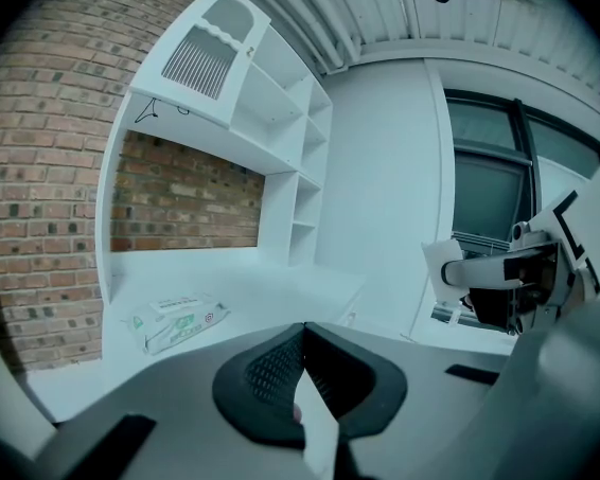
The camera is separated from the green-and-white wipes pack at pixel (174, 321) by 20 centimetres.
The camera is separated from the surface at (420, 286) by 91 centimetres.
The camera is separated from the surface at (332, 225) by 120 centimetres.
